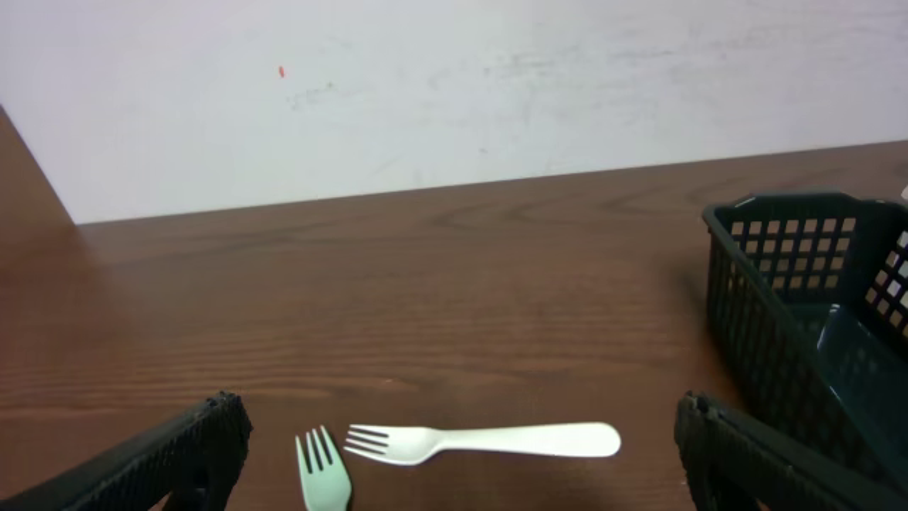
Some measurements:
Seen from the camera, does reaching the white fork located at (399, 446) from its right put the hand between the handle located at (582, 439) and the white fork located at (399, 446)?
A) yes B) no
A)
To slide the handle located at (582, 439) until it touches the white fork located at (399, 446), which way, right or left, must the handle located at (582, 439) be pushed as seen in the image?
A) right B) left
B)
